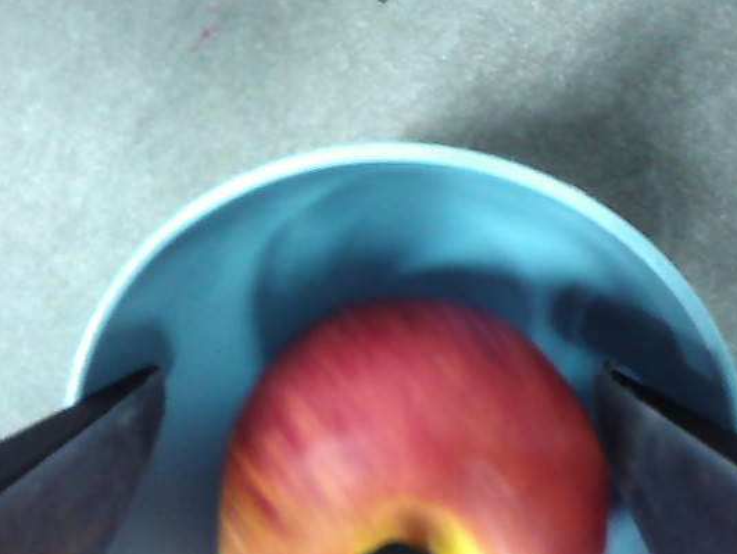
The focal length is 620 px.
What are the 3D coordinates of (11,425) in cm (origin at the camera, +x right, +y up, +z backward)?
(-10.8, -4.5, -19.6)

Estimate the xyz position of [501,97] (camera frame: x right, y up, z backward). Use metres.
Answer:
(0.032, 0.044, -0.151)

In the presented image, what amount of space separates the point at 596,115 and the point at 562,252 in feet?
0.141

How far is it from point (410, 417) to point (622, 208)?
0.086 meters

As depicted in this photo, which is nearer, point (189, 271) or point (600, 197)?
point (189, 271)

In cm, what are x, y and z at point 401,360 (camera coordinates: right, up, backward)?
(0.5, -1.3, -9.4)

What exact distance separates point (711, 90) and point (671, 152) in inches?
0.62

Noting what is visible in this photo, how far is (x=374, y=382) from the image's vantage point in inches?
3.71

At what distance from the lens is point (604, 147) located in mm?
147

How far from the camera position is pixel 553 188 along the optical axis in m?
0.089

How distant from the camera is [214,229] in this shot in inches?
4.42

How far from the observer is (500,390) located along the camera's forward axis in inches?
3.68

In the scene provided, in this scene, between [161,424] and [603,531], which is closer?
[603,531]

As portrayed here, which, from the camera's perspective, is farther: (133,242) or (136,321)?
(133,242)

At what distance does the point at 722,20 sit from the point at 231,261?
121 mm

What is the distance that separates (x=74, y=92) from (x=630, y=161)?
149 millimetres

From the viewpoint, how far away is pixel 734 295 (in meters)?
0.145

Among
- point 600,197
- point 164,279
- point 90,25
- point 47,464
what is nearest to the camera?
point 47,464

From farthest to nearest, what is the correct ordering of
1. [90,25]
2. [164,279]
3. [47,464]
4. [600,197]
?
[90,25] > [600,197] > [164,279] > [47,464]

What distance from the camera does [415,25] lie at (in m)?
0.153

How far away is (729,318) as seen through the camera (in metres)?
0.146

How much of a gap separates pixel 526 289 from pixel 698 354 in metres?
0.044

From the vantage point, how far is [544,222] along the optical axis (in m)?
0.119
